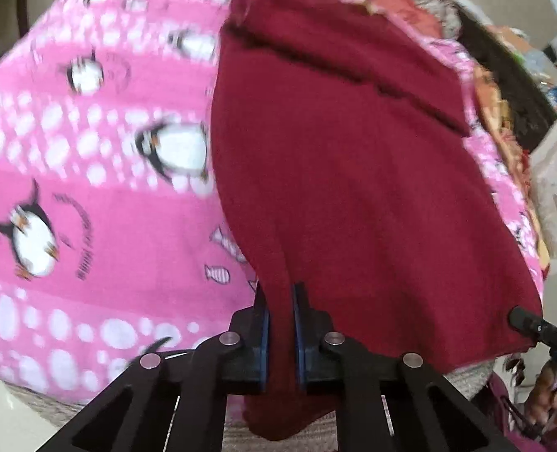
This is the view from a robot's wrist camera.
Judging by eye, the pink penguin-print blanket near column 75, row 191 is 118 millimetres from the camera.
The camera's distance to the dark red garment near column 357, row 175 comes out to 189 millimetres.
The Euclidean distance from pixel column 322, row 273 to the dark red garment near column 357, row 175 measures 85 millimetres.
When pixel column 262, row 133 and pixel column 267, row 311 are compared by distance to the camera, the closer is pixel column 267, row 311.
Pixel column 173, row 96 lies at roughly 168 millimetres from the camera.
